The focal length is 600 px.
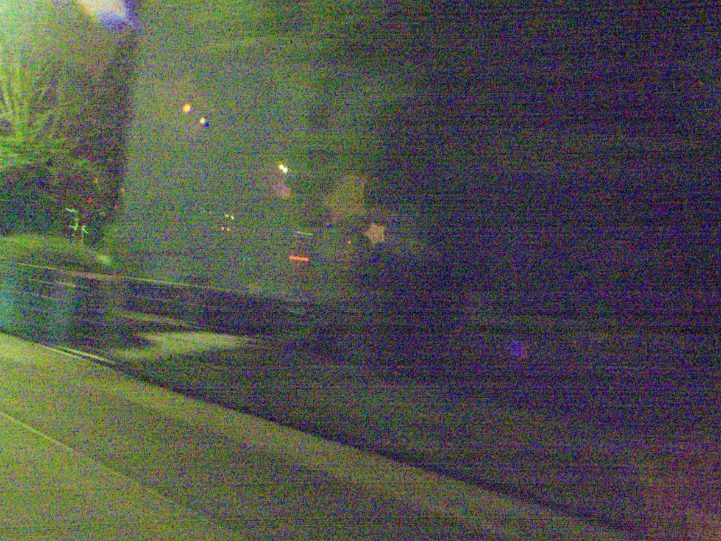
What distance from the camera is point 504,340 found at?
1186 cm

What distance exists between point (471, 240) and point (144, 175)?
8248 millimetres

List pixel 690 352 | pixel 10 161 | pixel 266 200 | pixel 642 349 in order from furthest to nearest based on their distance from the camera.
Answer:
pixel 10 161
pixel 266 200
pixel 642 349
pixel 690 352

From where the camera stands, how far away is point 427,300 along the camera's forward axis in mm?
8527

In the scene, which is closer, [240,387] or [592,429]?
[592,429]

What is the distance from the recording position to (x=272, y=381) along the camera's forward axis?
7368mm

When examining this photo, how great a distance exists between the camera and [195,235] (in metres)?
14.0

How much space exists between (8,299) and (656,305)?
11.2 meters

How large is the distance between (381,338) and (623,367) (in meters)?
5.54

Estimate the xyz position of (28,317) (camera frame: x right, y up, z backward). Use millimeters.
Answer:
(-5048, -706, -9717)

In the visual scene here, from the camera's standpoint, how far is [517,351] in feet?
38.6

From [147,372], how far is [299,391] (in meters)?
1.98

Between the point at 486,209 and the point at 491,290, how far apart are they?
62.8 inches

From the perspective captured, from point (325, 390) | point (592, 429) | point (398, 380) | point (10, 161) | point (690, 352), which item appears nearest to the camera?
point (592, 429)

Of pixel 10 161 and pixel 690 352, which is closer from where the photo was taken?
pixel 690 352

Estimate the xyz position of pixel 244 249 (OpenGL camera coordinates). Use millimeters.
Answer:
(-2534, 423, -13617)

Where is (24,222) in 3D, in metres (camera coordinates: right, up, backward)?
(-9.60, 1.27, -18.39)

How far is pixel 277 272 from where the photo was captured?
13.4 metres

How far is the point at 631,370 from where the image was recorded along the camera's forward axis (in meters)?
11.1

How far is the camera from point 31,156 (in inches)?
737

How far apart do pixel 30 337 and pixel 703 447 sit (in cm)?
912

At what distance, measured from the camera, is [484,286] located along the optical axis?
12090mm

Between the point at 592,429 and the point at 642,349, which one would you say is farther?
the point at 642,349
